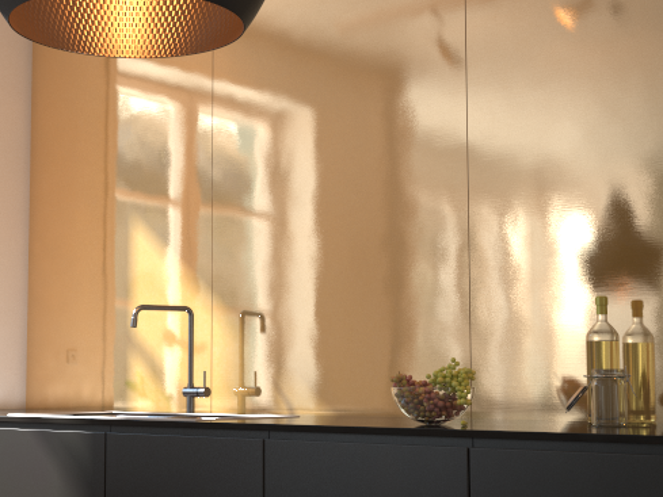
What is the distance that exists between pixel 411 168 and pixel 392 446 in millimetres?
1160

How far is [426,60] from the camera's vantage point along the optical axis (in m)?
3.80

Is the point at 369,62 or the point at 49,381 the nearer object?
the point at 369,62

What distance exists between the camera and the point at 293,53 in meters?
4.15

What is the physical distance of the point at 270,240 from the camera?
414 cm

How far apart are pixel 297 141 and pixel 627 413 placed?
1582mm

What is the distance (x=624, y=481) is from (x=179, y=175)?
237 cm

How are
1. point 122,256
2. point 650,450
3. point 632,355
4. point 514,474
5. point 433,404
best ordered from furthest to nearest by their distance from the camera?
point 122,256, point 632,355, point 433,404, point 514,474, point 650,450

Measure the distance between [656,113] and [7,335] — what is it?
9.15 ft

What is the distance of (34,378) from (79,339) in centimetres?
32

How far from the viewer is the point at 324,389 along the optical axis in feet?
12.9

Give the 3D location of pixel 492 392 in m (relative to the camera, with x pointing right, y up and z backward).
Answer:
(0.47, -0.42, -3.55)

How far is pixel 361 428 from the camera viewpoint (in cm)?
297

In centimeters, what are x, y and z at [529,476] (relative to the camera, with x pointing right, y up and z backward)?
(44, -51, -268)

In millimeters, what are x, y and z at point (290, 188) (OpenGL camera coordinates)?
(-140, 203, -4106)

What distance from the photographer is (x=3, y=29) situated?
495cm

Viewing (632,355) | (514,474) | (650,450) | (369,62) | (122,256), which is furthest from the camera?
(122,256)

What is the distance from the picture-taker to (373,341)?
3838 mm

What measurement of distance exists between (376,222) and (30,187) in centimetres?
181

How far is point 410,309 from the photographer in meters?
3.76

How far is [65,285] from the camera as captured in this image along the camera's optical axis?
4801 millimetres

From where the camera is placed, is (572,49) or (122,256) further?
(122,256)
